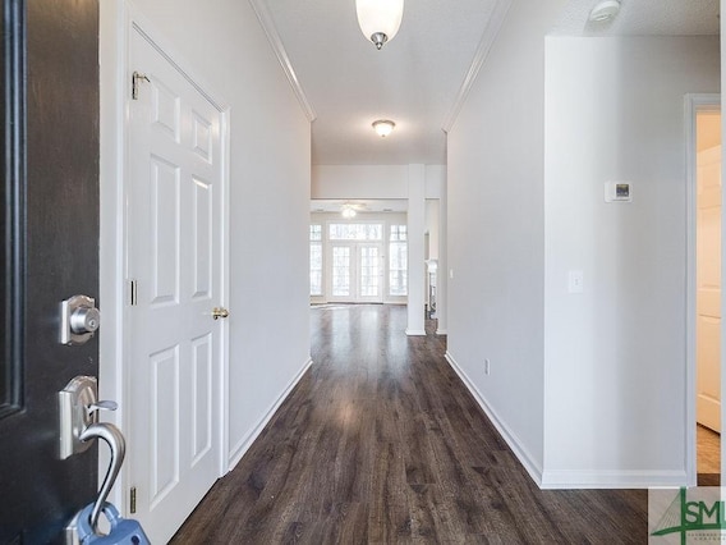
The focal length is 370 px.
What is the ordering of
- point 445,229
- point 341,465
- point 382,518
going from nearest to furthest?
1. point 382,518
2. point 341,465
3. point 445,229

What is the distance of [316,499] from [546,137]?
217cm

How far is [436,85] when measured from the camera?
11.2ft

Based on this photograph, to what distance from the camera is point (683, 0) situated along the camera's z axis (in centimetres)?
165

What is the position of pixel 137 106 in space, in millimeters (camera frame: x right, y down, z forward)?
(-783, -577, 1338)

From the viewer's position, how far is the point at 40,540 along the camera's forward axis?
475 mm

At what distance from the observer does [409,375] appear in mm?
3926

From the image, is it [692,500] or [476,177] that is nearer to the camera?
[692,500]

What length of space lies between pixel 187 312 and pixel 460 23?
8.33ft

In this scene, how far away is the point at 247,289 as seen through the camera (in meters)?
2.36

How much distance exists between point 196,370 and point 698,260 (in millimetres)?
3327

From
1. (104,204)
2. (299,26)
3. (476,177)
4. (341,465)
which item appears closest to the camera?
(104,204)

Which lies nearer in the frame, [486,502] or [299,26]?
[486,502]

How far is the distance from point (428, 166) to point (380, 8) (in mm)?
4557

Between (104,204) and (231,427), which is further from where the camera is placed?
(231,427)

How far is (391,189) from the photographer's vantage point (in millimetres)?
6129

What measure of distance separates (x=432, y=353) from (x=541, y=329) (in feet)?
10.1

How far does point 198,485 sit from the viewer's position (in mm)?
1811

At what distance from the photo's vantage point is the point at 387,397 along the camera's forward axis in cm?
327

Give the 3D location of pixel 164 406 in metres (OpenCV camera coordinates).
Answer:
(-0.79, 0.53, 1.53)

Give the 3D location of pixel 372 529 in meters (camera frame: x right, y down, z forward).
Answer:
(0.05, 1.13, 1.65)

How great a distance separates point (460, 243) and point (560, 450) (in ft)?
7.44

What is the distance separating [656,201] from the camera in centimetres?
189
